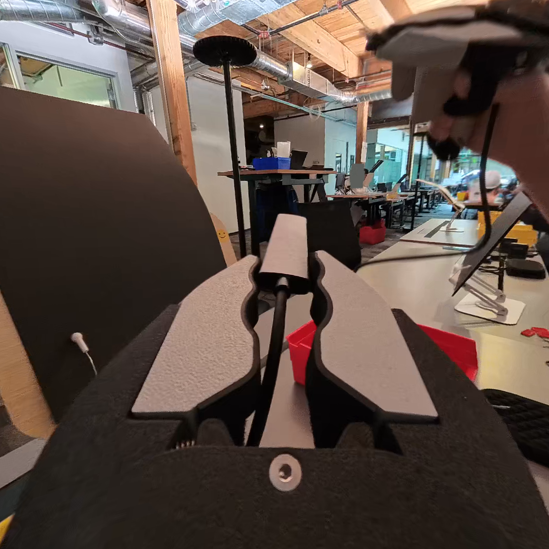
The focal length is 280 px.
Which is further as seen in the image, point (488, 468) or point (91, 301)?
point (91, 301)

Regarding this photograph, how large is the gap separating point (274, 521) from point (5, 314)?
1.231 ft

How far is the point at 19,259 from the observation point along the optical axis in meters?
0.319

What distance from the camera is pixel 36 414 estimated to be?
0.301m

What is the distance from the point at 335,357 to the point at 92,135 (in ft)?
1.701

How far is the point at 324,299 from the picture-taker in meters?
0.097

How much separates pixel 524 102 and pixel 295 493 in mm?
301

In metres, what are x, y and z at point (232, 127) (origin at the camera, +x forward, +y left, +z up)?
(2.007, 0.285, 1.027)

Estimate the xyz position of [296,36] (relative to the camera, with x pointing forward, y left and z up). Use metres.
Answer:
(4.055, -0.349, 3.401)

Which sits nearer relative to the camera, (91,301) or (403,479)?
(403,479)

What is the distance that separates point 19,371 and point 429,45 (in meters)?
0.453

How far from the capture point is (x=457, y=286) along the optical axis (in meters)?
0.765

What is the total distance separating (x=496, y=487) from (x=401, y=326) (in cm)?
4.2

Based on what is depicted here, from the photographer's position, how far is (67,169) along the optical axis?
391mm

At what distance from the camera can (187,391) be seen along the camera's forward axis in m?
0.068

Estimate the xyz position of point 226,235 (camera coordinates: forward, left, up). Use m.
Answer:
(0.531, 0.086, 0.071)

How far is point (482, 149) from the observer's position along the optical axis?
0.254 meters

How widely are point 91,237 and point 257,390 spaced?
0.389 metres

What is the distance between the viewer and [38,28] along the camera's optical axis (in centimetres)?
296.9

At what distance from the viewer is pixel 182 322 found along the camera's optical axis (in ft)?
0.289
